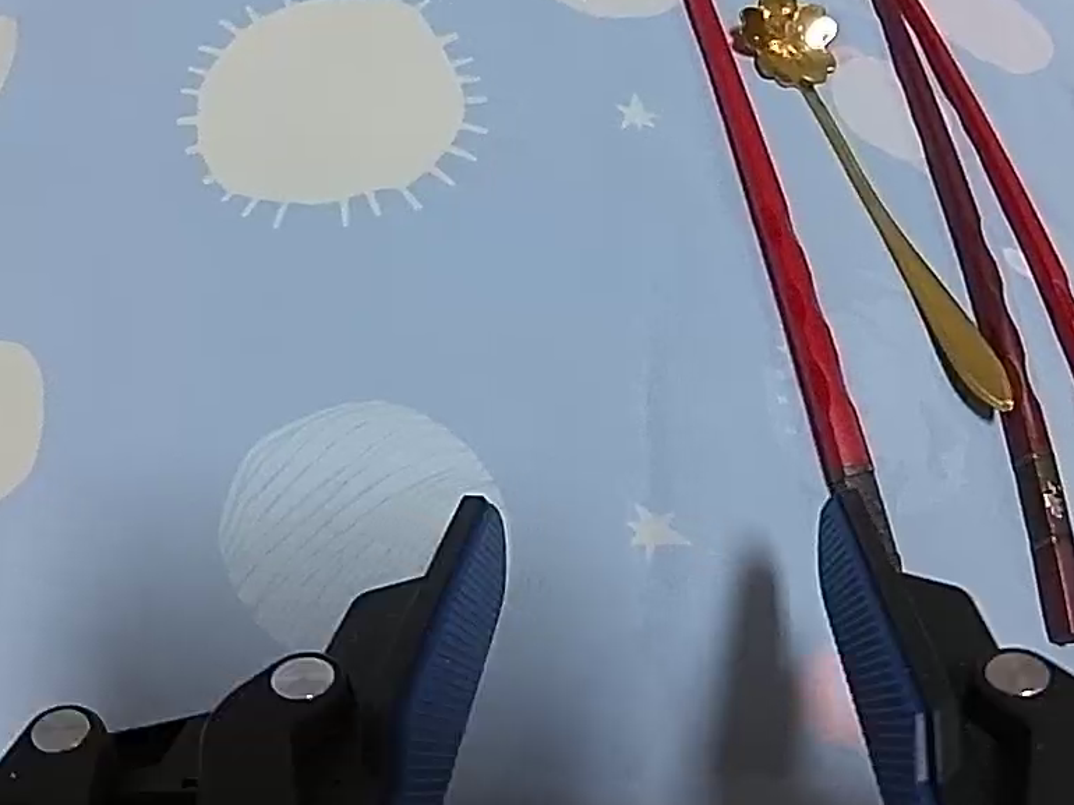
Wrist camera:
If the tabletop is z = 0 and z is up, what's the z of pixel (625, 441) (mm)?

0

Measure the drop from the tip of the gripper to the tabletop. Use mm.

15

